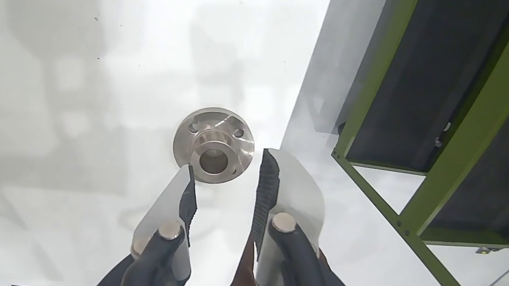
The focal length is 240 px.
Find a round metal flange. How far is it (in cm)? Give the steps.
Pixel: (214, 154)
Edge pixels: (182, 121), (245, 169)
Size in the image = sqrt((245 - 182)^2 + (169 - 121)^2) = 79 px
Physical size ≈ 5.3 cm
Distance = focal length * physical size / size in the image = 240 * 5.3 / 79 = 16.1 cm
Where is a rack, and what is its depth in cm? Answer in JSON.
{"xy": [470, 91], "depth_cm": 64.6}
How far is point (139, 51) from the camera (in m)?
0.14
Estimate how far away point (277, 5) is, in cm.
12.7
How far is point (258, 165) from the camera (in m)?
0.18
